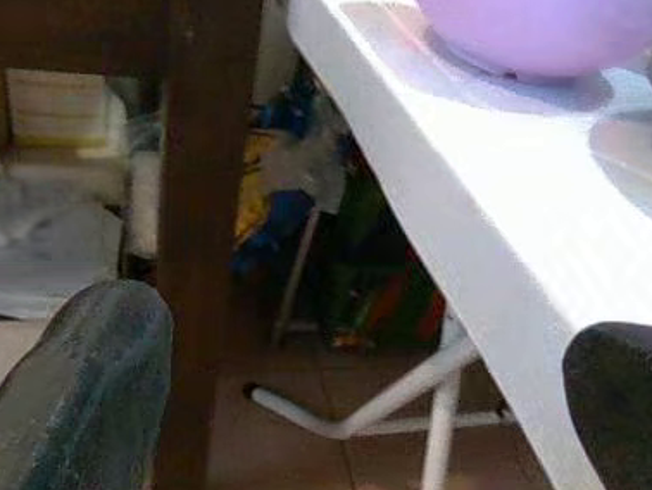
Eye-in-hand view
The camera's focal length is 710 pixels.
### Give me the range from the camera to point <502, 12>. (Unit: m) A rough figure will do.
0.31 m, roughly.

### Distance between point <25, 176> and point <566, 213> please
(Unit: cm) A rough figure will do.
Roughly 86 cm in a straight line.

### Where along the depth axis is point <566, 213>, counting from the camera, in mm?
It's roughly 247 mm from the lens.

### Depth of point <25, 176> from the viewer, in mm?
955 mm.

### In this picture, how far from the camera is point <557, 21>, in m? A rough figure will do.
Close to 0.29 m.

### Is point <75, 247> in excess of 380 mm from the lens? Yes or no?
yes

